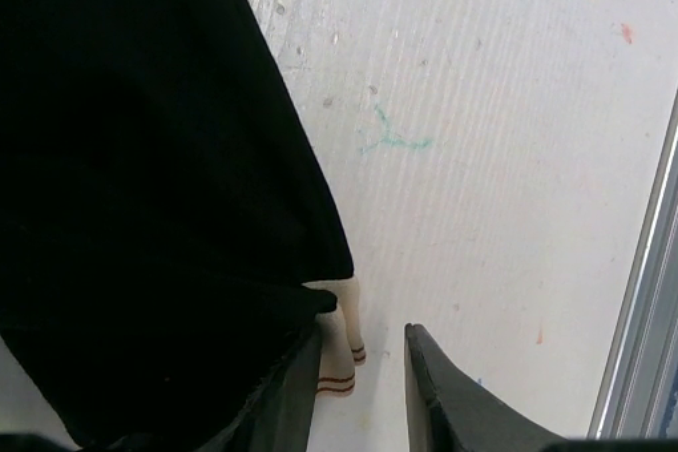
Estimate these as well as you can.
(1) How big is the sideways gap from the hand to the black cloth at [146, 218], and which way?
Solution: Left 1.9 in
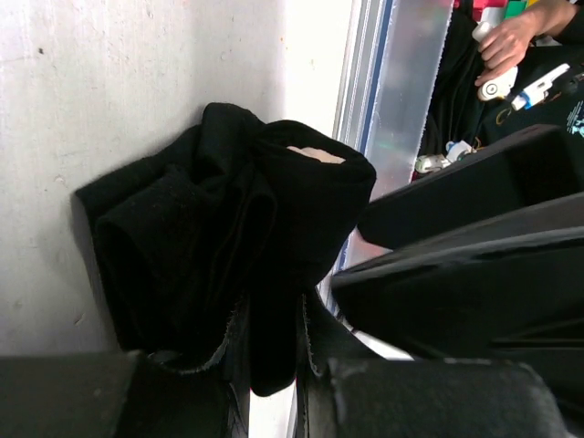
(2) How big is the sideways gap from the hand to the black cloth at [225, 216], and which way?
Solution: Left 0.4 in
